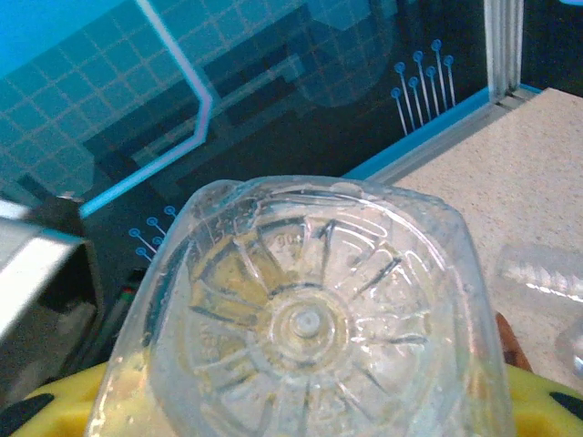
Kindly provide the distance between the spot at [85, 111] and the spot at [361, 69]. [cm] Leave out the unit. 42.1
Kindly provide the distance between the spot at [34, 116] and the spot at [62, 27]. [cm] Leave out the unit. 12.1
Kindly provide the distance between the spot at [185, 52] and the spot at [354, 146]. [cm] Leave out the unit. 33.4
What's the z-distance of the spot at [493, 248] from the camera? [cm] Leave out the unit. 46.6
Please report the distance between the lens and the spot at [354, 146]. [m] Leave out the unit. 0.669
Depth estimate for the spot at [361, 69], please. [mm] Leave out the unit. 584
